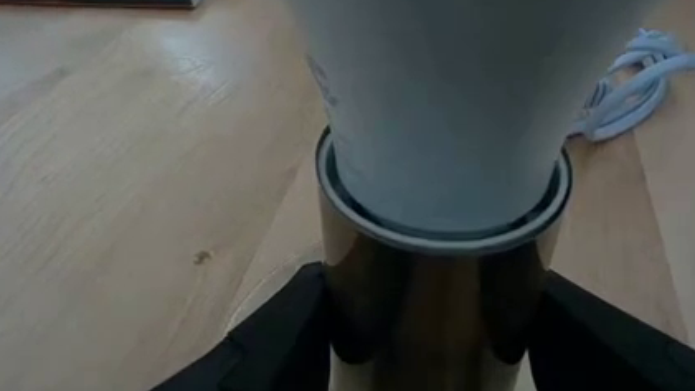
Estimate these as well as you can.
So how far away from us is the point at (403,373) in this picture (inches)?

Maybe 3.6 in.

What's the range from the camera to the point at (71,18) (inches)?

Approximately 12.1 in.

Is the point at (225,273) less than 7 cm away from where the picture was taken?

no

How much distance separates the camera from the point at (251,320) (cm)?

The camera is 8.0 cm from the point at (251,320).

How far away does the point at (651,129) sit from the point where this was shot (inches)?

8.9 in or so.

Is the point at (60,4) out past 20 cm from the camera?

yes

